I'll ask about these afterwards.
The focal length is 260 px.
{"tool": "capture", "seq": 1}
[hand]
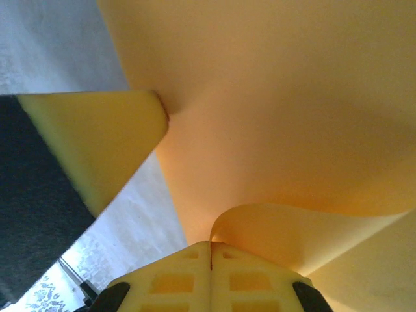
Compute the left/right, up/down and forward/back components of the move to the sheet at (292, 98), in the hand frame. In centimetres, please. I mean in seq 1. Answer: right by 2.0, up by 5.8, back by 0.5
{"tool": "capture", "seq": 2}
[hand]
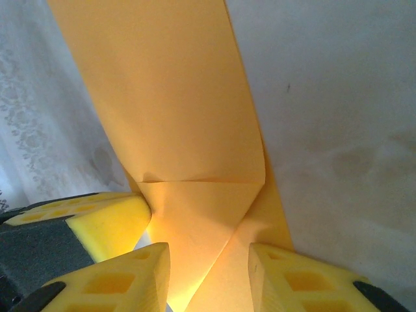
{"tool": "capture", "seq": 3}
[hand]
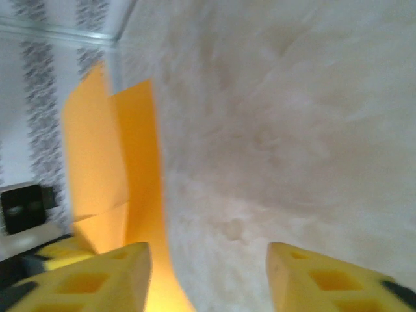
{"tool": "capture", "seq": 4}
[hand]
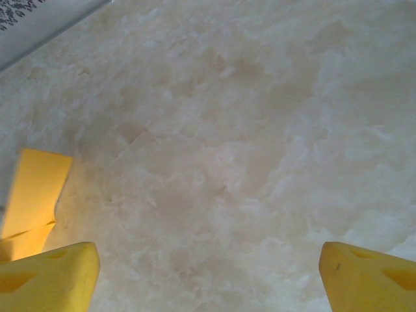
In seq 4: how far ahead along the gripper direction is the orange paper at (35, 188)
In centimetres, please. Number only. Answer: 21.0
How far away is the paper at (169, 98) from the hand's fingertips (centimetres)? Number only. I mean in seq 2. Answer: 6.0
